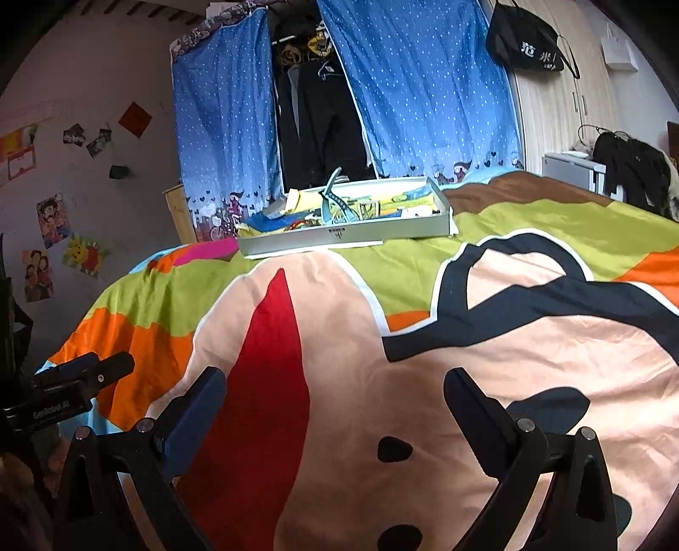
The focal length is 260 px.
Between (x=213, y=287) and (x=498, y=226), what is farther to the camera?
(x=213, y=287)

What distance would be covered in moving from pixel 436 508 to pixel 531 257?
0.33 meters

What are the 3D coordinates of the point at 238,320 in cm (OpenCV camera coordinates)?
(-13.3, 3.5, 34.1)

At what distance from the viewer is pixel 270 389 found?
275 mm

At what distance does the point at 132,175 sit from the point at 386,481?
2.69 meters

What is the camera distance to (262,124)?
91.9 centimetres

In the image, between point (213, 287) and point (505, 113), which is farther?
point (505, 113)

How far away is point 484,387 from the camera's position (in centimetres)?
21.1

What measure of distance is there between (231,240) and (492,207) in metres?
0.66

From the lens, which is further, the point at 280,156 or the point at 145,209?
the point at 145,209

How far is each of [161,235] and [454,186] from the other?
8.249 ft

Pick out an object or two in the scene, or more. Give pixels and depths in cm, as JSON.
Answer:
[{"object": "shallow tray", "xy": [352, 235], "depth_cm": 37.3}, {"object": "teal hair clip", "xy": [333, 199], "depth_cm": 38.5}, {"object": "bedspread", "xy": [531, 360], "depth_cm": 19.9}]

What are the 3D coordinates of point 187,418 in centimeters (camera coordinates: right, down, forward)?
(-4.9, 4.1, 7.0)

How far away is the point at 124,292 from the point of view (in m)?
0.49

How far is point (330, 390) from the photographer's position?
0.878 feet

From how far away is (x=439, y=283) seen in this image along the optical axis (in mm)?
294

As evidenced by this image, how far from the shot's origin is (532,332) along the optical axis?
217 mm

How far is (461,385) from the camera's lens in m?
0.09
